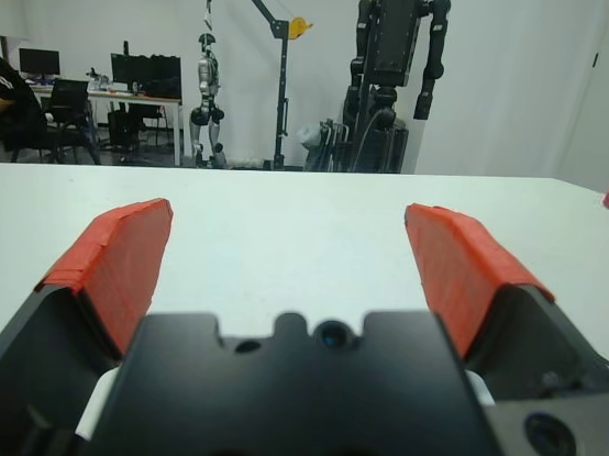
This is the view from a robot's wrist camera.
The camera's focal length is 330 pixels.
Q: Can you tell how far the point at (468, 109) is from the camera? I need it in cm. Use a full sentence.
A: Along the camera's viewing axis, the point at (468, 109) is 334.8 cm out.
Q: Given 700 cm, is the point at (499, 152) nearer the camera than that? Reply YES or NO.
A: YES
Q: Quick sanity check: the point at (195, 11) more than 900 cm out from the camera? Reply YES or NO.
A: NO
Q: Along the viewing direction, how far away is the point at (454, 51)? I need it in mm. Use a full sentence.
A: The point at (454, 51) is at a depth of 3164 mm.
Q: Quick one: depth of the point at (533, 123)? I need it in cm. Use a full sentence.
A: Seen from the camera, the point at (533, 123) lies at a depth of 342.0 cm.
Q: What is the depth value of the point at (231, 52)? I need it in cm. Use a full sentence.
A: Seen from the camera, the point at (231, 52) lies at a depth of 381.0 cm.
